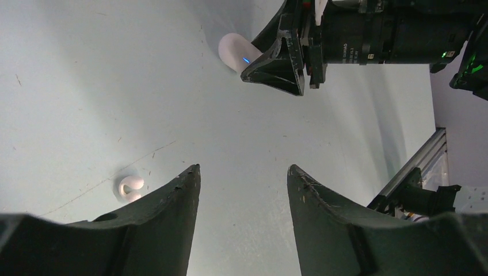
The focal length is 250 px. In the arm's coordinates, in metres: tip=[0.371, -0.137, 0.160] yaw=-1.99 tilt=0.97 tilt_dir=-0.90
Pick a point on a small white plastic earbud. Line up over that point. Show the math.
Small white plastic earbud: at (130, 187)
Going straight down, the gripper lands at: (167, 150)
Offset right in the image ≈ -0.040 m
Offset up in the image ≈ -0.035 m
Image right, in the arm's axes = (cos(yaw), sin(yaw)) = (cos(-1.99), sin(-1.99)) = (-0.407, -0.913)
Image up, in the arm's axes = (-sin(yaw), cos(yaw)) = (0.913, -0.407)
Move = offset right × image right + offset up × image up = -0.040 × (-0.407, -0.913) + (-0.035) × (0.913, -0.407) = (-0.016, 0.051) m
Target = tip + move = (0.371, -0.137) + (-0.016, 0.051) = (0.355, -0.086) m
Distance to move = √((-0.016)² + 0.051²) = 0.053 m
Lined up to begin with (within 0.02 m)? 0.053 ≥ 0.02, so no
